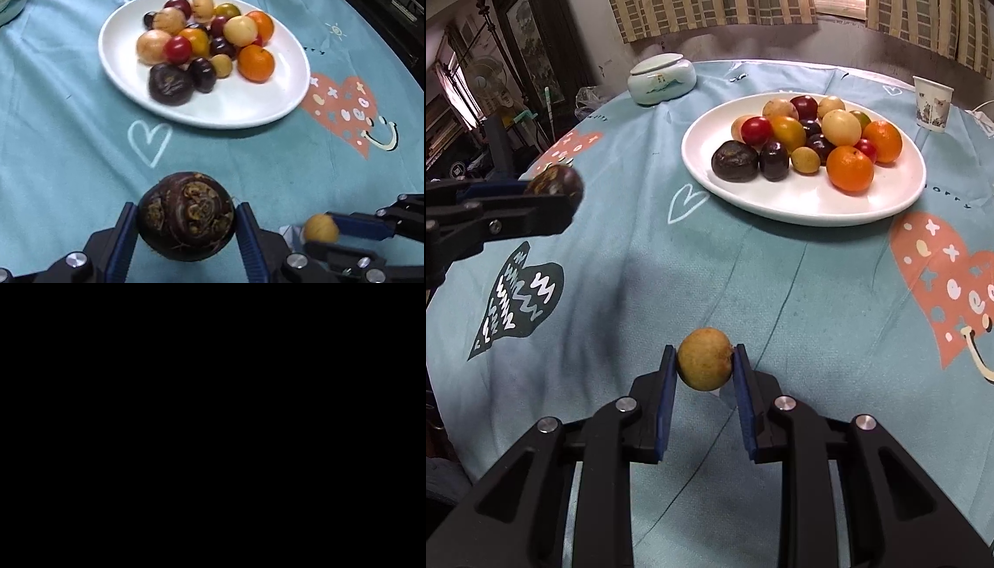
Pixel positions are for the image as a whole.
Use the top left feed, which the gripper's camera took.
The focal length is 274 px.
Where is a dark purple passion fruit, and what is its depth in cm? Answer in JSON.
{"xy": [186, 208], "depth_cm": 10.8}
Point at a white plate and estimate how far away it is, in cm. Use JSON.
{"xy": [243, 110], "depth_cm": 28.7}
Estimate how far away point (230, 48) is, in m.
0.31
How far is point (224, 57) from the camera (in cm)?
29.6
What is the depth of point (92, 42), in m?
0.33
